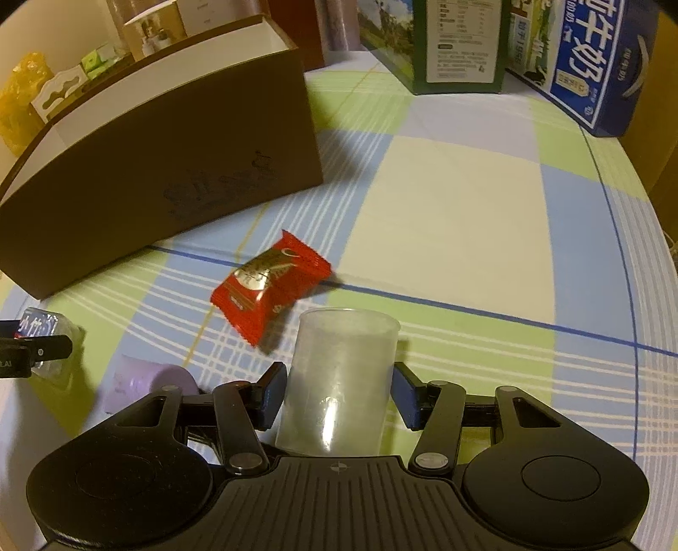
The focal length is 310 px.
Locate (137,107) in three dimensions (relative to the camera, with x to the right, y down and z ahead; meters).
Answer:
(-0.126, -0.116, 0.143)

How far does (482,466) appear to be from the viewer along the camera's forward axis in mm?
53

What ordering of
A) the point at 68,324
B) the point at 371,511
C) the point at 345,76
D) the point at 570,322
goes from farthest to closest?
the point at 345,76, the point at 68,324, the point at 570,322, the point at 371,511

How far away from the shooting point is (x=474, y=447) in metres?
0.132

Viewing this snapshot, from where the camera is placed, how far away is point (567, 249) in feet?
0.630

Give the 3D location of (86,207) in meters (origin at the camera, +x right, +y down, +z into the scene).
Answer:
(-0.197, -0.067, 0.183)

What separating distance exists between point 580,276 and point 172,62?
0.492 m

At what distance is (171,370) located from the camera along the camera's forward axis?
0.461 feet

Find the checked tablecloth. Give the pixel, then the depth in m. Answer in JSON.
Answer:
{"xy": [466, 203], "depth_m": 0.224}

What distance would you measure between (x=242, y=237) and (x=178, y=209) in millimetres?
60

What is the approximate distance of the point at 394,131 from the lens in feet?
0.925

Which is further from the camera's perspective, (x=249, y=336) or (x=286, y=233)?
(x=286, y=233)

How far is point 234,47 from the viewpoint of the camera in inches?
11.74

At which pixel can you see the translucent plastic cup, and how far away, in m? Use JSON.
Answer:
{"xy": [341, 382], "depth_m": 0.120}

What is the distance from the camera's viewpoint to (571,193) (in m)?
0.219

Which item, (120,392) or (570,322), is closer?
(120,392)

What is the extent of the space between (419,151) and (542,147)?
140 mm

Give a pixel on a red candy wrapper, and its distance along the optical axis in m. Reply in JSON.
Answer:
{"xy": [271, 288], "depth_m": 0.180}

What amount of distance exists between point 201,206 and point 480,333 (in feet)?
0.724

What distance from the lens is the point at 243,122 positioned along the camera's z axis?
7.14 inches
